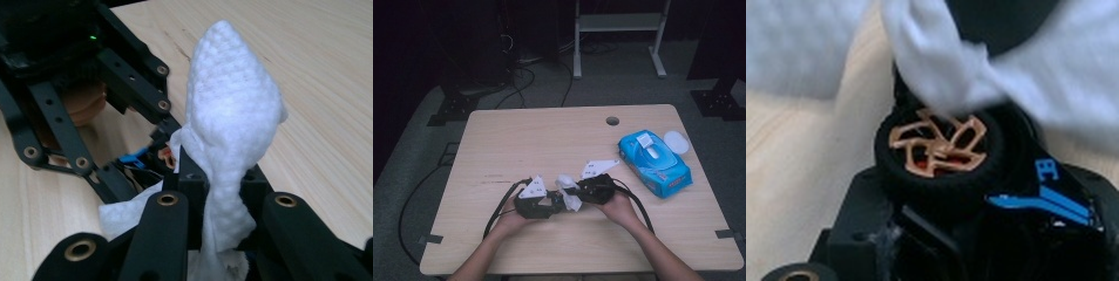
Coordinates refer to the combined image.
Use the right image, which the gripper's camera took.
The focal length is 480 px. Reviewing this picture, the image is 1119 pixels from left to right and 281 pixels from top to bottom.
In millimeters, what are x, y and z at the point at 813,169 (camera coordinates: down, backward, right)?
(10, -163, -41)

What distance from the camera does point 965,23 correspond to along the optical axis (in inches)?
3.25

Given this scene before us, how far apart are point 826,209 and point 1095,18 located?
100 millimetres

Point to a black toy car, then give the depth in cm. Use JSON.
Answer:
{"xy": [985, 237], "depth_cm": 8.1}

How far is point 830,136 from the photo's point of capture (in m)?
0.17

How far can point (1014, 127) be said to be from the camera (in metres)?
0.09

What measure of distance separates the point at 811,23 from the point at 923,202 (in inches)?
1.42

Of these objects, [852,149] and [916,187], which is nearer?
[916,187]

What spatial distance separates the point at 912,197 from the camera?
0.08 metres

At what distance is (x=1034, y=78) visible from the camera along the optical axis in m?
0.09

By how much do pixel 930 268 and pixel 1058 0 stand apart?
5.3cm

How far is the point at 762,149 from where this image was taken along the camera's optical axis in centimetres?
17.0

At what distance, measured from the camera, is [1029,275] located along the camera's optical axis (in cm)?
8.0

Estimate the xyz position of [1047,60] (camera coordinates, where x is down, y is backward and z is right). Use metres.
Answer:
(-0.014, -0.086, 0.020)

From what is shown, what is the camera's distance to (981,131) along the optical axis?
8.3 cm

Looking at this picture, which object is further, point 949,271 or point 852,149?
point 852,149

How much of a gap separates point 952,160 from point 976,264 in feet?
0.06

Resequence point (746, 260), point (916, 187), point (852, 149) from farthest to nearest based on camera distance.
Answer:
point (852, 149)
point (746, 260)
point (916, 187)
